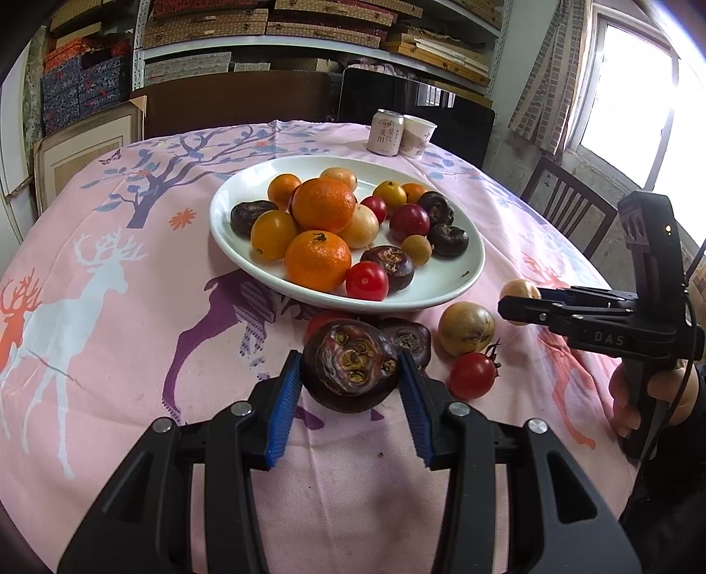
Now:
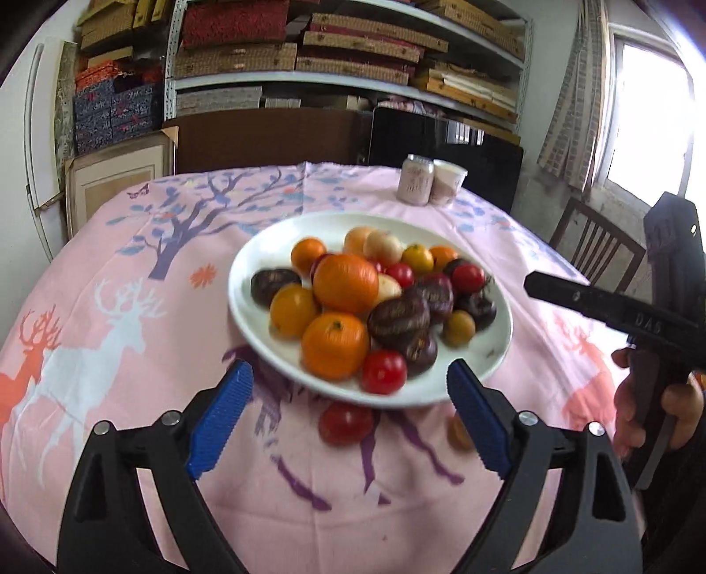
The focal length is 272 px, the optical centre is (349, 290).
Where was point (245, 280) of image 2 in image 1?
[224, 213]
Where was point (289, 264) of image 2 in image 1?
[266, 199]
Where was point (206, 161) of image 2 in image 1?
[175, 128]
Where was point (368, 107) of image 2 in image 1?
[338, 69]
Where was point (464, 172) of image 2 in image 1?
[434, 126]
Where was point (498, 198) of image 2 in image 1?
[468, 157]
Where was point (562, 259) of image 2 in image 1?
[533, 210]
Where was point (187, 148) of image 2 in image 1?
[155, 117]
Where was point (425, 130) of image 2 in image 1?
[395, 91]
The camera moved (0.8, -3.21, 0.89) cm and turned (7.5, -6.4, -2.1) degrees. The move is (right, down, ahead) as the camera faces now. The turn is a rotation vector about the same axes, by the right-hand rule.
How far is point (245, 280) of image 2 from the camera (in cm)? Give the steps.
In image 1: (224, 213)
Lens distortion: too large to triangulate
Estimated depth ≈ 21.9 cm
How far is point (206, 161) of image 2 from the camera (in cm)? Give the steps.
In image 1: (175, 128)
Lens distortion: too large to triangulate
Estimated depth ≈ 95.8 cm
